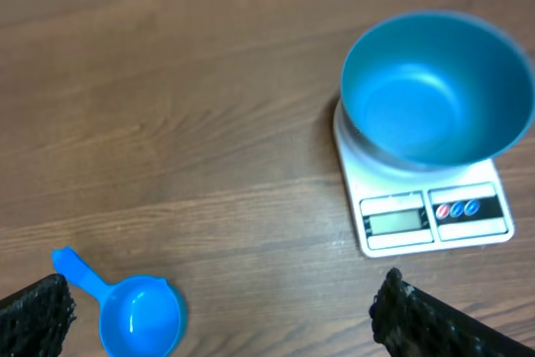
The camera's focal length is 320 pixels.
Input: If the scale seen at x=424, y=208 were pushed a little toward the left edge of the frame, would it get farther from the centre?
[a] yes
[b] no
Output: [b] no
Input: Would you need to subtract from the scale seen at x=424, y=208's x-coordinate to reach the centre's x?
[a] yes
[b] no
Output: [a] yes
